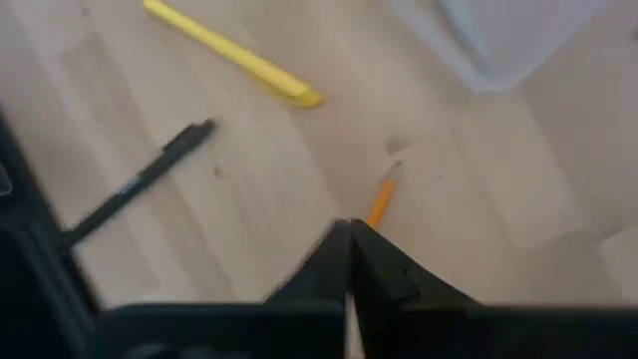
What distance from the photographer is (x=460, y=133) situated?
0.694 ft

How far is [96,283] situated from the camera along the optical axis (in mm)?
232

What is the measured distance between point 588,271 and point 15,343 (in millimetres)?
394

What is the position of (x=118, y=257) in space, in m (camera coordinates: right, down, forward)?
(-0.143, 0.057, 0.230)

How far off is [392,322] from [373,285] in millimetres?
12

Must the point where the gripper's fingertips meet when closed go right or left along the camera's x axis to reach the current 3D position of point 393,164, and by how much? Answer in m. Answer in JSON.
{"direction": "right", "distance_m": 0.040}

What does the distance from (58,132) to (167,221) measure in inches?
4.03

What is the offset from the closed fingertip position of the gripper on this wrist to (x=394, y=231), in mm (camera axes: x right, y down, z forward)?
(41, 17, 108)

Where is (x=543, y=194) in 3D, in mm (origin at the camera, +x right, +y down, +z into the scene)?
(148, 11, 210)

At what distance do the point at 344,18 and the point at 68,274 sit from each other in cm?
26.1

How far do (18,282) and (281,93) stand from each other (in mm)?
229

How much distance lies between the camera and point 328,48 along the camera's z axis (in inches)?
8.46

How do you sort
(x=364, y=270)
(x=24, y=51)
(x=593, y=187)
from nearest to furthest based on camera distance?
(x=364, y=270) < (x=593, y=187) < (x=24, y=51)

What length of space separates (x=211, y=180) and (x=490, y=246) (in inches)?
7.59

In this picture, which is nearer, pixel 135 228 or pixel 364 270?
pixel 364 270

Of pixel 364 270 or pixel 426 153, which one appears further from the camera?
pixel 426 153

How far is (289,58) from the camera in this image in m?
0.217

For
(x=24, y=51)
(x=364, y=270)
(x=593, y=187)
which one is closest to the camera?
(x=364, y=270)

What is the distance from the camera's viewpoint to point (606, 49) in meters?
0.204

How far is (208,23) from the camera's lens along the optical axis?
8.63 inches

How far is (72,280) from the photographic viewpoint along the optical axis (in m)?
0.229

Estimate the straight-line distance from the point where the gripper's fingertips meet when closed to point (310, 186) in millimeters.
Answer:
112

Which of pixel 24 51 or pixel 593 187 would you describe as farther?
pixel 24 51

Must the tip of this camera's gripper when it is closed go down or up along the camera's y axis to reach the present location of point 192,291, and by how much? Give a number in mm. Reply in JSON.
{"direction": "down", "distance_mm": 61}

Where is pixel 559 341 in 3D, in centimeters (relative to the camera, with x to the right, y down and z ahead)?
(2.7, 1.8, 3.5)

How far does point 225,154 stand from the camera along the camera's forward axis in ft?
0.728

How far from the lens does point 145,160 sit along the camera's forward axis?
22.6 cm
